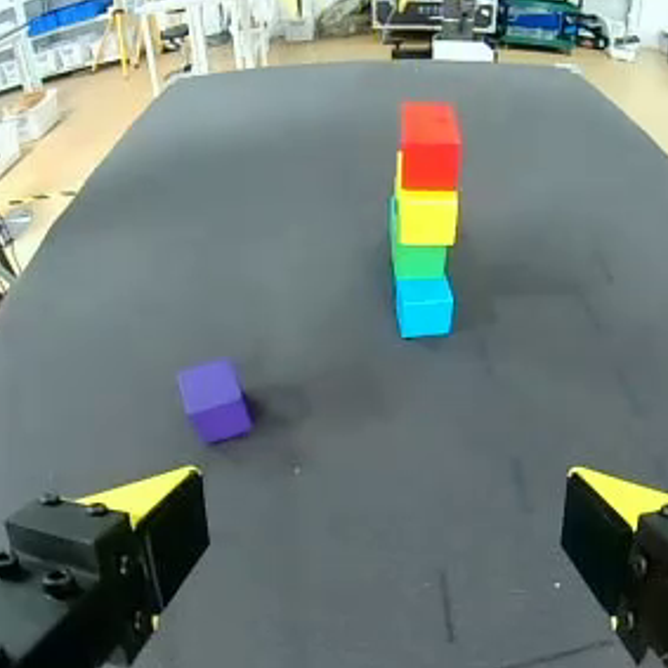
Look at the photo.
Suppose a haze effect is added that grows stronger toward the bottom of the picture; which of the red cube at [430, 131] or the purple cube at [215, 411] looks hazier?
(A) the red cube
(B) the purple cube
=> (B)
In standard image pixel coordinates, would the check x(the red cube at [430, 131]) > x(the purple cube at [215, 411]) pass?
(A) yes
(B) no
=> (A)
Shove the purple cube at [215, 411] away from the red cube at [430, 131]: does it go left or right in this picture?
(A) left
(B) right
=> (A)
